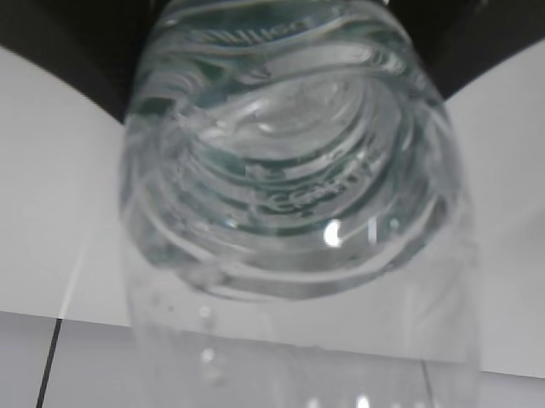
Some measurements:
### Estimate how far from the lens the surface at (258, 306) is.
The estimated depth of the surface at (258, 306) from the camera is 35.7 centimetres.

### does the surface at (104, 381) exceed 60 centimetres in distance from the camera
No

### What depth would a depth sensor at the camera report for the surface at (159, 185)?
The scene depth at the surface at (159, 185) is 22.4 centimetres.

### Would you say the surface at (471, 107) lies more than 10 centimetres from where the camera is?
Yes

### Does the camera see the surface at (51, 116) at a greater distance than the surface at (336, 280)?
No

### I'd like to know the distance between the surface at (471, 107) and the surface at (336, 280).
The surface at (471, 107) and the surface at (336, 280) sit about 17.0 centimetres from each other.

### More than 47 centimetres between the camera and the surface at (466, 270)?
No

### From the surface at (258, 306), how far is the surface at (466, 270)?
The 3D distance between the surface at (258, 306) and the surface at (466, 270) comes to 17.0 centimetres.

